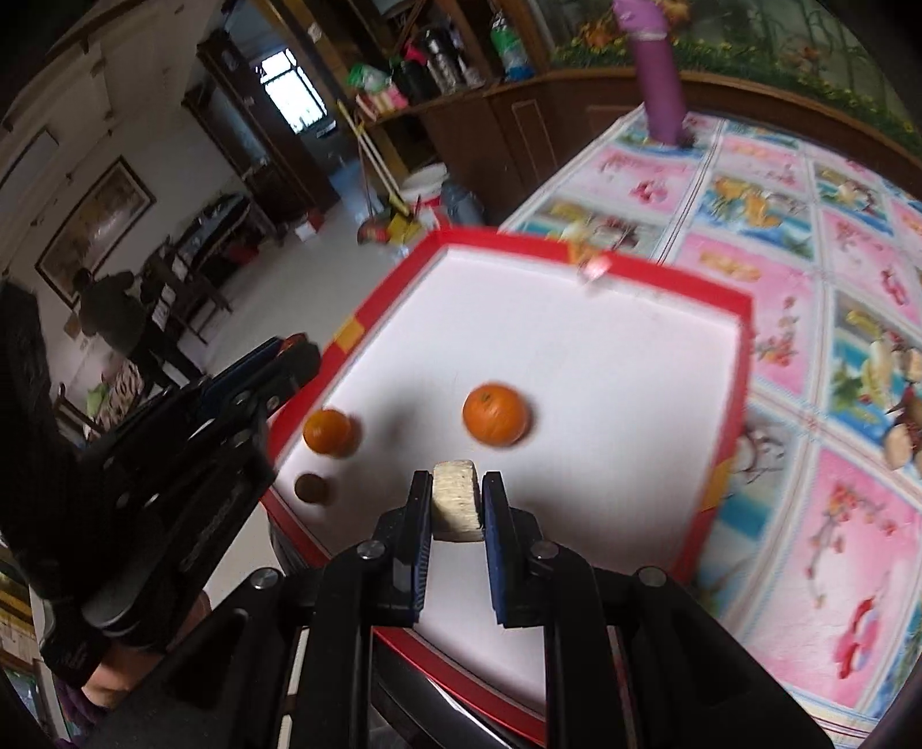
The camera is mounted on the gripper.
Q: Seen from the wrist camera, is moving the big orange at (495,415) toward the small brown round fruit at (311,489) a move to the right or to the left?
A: Left.
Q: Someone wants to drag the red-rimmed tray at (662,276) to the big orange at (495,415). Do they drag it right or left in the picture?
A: Left.
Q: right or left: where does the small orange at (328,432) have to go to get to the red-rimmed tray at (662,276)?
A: Right.
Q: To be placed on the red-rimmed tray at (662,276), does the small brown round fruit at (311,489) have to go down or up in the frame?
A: Up.
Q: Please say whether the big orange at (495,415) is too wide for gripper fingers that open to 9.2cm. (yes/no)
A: No.
